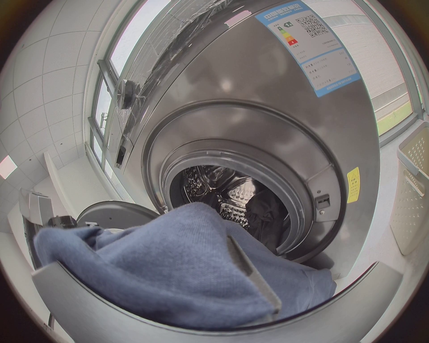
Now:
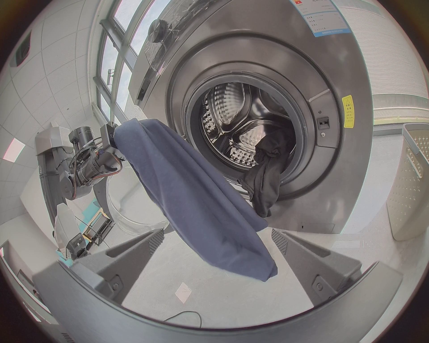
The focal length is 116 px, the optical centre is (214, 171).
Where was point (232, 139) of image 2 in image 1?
[221, 195]
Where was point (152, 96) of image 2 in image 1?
[129, 166]
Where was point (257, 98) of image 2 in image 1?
hidden
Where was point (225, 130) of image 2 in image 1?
[213, 187]
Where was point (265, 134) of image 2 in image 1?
[254, 191]
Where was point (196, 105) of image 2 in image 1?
[175, 180]
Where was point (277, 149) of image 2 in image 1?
[270, 213]
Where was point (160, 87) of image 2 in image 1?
[135, 158]
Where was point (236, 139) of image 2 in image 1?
[225, 195]
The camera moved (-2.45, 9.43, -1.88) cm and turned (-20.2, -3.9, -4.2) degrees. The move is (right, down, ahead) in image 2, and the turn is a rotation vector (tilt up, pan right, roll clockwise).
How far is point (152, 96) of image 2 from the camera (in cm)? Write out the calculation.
Same point in image 1: (129, 166)
Lens distortion: too large to triangulate
Estimated depth ~ 29.4 cm
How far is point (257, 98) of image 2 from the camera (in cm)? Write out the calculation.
Same point in image 1: hidden, so can't triangulate
Estimated depth ~ 40.2 cm
